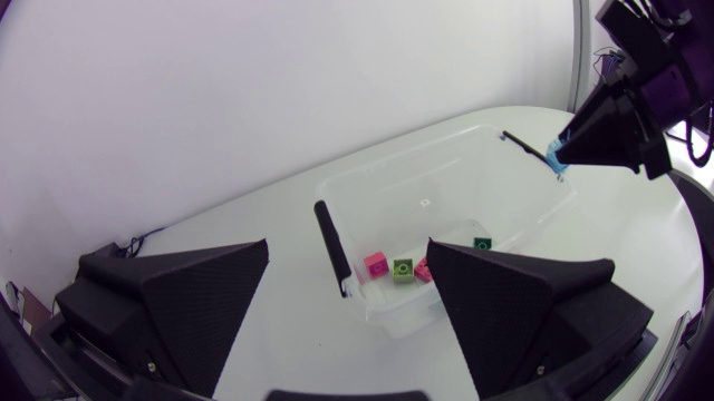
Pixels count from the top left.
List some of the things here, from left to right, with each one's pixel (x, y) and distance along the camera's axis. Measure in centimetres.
pink toy block: [376, 264], 37.3 cm
green toy block: [403, 273], 35.5 cm
pink toy block: [422, 272], 34.8 cm
clear plastic container: [457, 188], 37.6 cm

